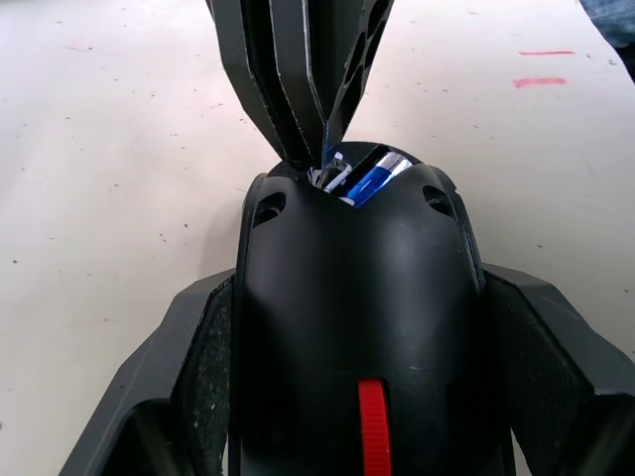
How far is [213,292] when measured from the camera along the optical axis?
7.5 cm

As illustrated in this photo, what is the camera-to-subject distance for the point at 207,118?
149mm

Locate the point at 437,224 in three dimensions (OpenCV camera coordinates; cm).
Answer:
(2.7, -0.3, 9.2)

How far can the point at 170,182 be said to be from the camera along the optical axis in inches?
5.20

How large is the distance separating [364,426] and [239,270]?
43 millimetres

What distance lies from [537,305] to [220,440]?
0.062m

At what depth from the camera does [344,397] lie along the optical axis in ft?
0.236

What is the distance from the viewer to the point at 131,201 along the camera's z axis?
129 mm

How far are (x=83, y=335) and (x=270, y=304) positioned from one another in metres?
0.059

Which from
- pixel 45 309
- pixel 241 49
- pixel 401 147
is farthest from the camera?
pixel 401 147

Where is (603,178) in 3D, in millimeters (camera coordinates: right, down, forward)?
(92, -19, 125)

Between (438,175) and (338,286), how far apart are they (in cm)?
4.6

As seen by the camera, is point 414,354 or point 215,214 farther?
point 215,214

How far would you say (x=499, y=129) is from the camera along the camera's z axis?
140mm

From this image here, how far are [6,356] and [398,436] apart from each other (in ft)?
0.336

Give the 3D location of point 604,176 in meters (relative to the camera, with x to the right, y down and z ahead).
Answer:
(0.093, -0.020, 0.126)

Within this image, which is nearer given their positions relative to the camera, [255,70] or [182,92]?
[255,70]

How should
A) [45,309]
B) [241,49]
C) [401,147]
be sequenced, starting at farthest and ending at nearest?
[401,147]
[45,309]
[241,49]

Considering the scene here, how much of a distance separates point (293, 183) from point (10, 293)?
91mm

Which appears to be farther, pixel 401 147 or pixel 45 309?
pixel 401 147

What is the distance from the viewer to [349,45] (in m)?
0.065

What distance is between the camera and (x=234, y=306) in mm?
84

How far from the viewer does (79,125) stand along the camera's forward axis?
150mm
